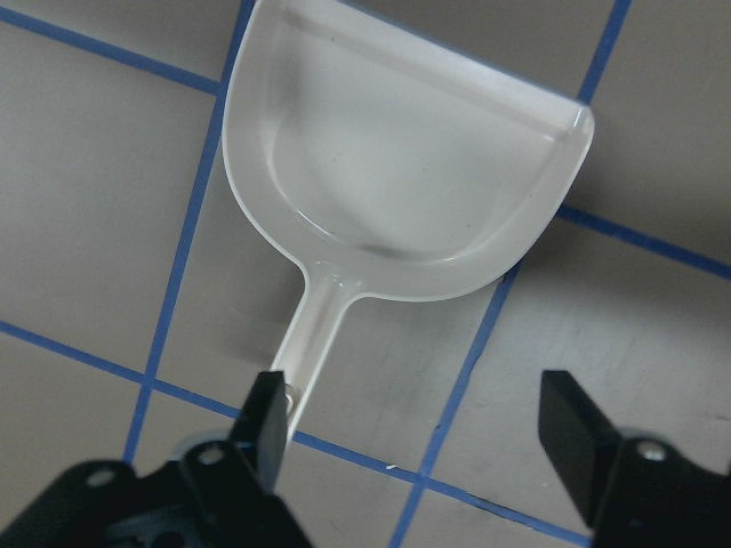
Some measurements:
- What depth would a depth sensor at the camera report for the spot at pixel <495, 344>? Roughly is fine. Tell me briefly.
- The spot at pixel <495, 344> sits 16 inches from the camera.
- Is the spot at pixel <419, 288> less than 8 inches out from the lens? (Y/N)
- N
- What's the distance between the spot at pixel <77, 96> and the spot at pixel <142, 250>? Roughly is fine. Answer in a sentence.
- A straight line from the spot at pixel <77, 96> to the spot at pixel <142, 250> would be 5 inches long.
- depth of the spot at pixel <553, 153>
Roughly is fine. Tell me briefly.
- The spot at pixel <553, 153> sits 15 inches from the camera.
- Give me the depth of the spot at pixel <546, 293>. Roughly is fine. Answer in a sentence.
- Relative to the camera, the spot at pixel <546, 293> sits at a depth of 15 inches.
